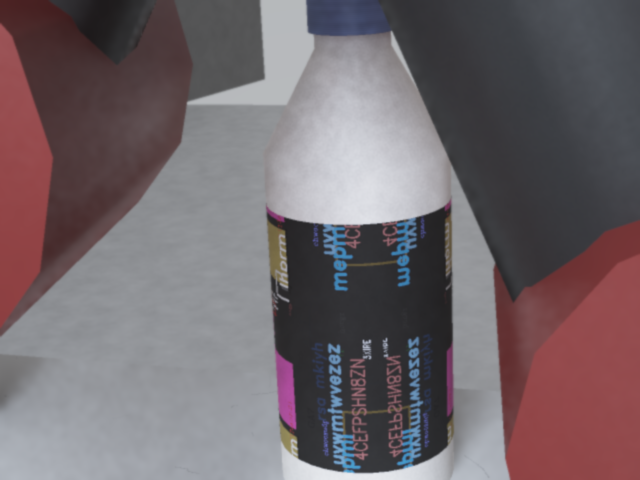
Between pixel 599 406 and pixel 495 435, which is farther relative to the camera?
pixel 495 435

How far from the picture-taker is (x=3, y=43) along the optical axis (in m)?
0.20

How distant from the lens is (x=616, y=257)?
198mm

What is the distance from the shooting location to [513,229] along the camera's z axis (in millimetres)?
227

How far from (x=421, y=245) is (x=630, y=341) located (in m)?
0.17

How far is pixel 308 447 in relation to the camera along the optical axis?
39.2 cm

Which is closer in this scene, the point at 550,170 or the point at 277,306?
the point at 550,170

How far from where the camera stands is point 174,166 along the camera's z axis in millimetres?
3864

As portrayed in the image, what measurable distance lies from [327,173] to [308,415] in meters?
0.09

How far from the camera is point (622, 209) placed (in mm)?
210

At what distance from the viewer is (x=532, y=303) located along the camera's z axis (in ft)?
0.73

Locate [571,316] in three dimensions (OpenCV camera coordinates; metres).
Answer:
(0.045, 0.014, 0.200)

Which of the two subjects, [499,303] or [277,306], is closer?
[499,303]

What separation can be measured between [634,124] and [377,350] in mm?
183

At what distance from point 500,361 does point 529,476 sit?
0.142 feet

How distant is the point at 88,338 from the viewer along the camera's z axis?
2.39 metres

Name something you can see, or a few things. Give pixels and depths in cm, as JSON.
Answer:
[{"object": "bottle", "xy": [360, 261], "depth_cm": 36.3}]

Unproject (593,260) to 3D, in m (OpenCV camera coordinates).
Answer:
(0.051, 0.004, 0.208)
